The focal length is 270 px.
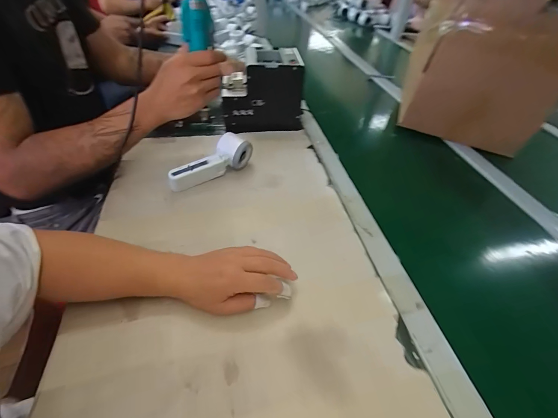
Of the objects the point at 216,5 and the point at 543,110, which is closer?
the point at 543,110

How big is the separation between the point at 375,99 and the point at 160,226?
144.8 centimetres

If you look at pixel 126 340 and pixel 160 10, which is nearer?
pixel 126 340

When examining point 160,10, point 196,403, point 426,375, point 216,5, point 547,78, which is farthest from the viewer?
point 216,5

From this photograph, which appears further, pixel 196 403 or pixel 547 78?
pixel 547 78

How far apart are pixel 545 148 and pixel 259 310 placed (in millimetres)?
743

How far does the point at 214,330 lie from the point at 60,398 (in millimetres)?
155

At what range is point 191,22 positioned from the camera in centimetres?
43.2

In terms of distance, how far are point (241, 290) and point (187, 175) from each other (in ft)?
0.81

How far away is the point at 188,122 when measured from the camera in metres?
0.65

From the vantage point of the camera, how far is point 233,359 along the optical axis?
0.975 feet

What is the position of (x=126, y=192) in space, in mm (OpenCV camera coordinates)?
(-271, -29, 485)

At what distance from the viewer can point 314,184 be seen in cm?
52.0

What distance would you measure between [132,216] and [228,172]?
19.0 cm

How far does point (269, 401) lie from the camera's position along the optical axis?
0.27 metres

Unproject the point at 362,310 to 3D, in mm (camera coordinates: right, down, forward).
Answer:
(106, 129, 347)

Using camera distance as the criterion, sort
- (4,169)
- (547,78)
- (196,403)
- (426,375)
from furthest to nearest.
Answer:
(547,78) → (4,169) → (426,375) → (196,403)

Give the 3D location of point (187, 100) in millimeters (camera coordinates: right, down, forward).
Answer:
(-158, -187, 471)

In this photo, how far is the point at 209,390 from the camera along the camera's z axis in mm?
276

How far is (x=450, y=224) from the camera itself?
2.434 ft

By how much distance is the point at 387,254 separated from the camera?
413mm

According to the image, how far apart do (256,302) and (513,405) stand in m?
0.48

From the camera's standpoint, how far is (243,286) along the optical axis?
31.6 centimetres
